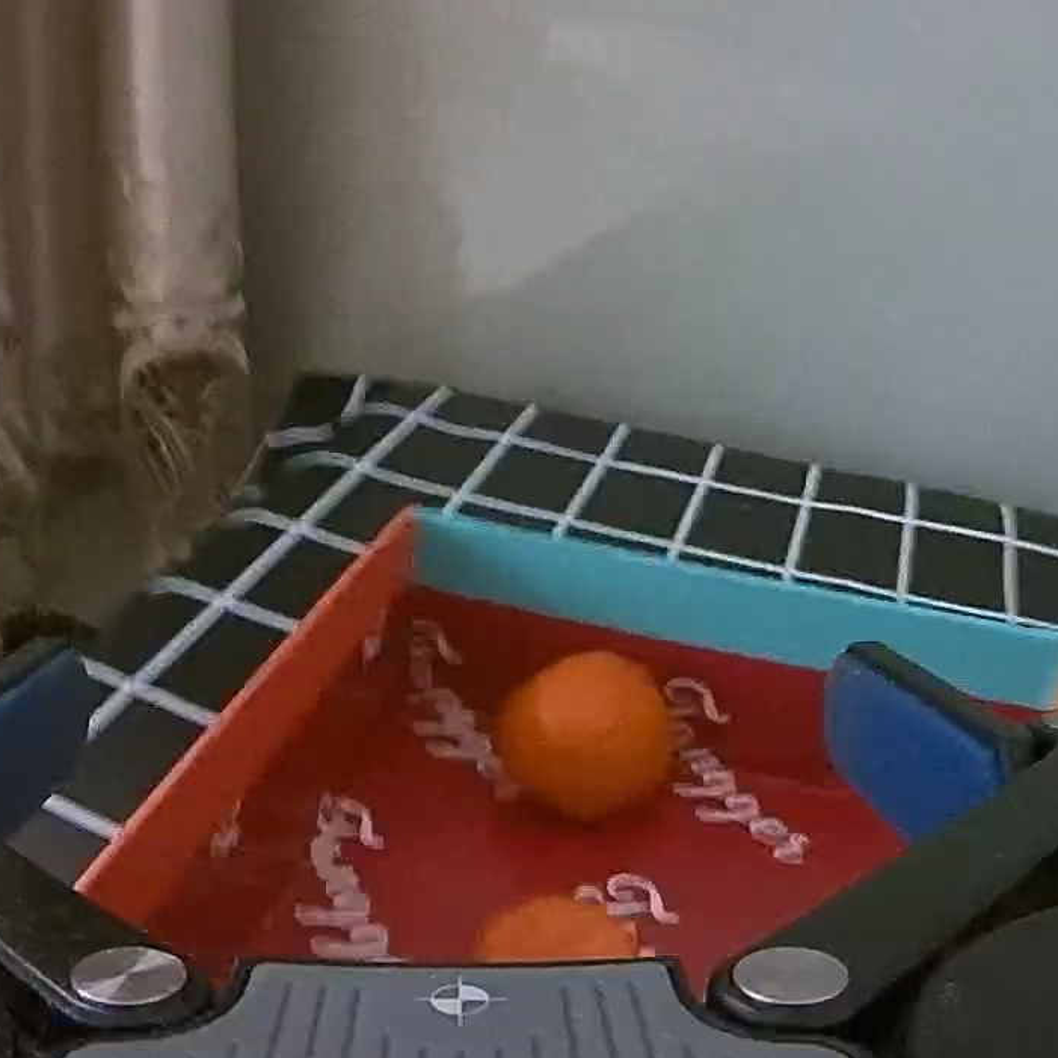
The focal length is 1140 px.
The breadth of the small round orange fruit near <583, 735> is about 3.8 cm.
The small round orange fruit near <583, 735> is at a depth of 23.5 cm.
